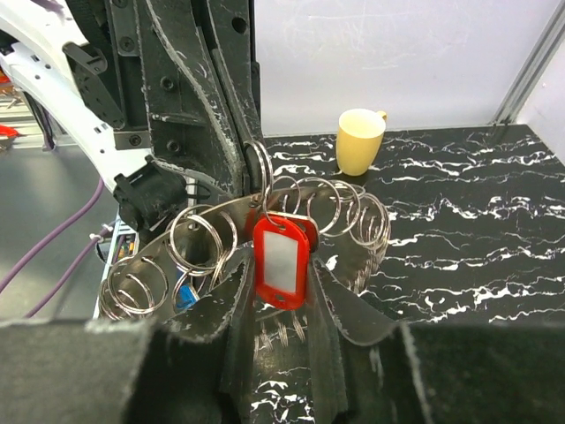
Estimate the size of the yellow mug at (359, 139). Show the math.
Real size ~ 12.1 cm
Edges: (355, 175), (364, 109)
Size in the image = sqrt((364 - 355)**2 + (175 - 109)**2) = 67 px
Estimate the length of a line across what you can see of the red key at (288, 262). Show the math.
Real size ~ 2.0 cm
Edges: (255, 262), (307, 262)
Size in the image = 307 - 255 = 52 px
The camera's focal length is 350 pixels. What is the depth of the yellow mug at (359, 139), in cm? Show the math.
Distance from the camera = focal length * real size / size in the image = 350 * 12.1 / 67 = 63.2 cm
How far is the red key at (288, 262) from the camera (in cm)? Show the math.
Distance from the camera = focal length * real size / size in the image = 350 * 2.0 / 52 = 13.5 cm
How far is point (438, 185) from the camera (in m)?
0.66
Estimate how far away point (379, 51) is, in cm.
68.5
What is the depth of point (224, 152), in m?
0.13
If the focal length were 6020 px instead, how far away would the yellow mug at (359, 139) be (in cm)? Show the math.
Distance from the camera = focal length * real size / size in the image = 6020 * 12.1 / 67 = 1087.2 cm
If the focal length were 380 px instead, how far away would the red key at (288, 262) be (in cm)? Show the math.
Distance from the camera = focal length * real size / size in the image = 380 * 2.0 / 52 = 14.6 cm
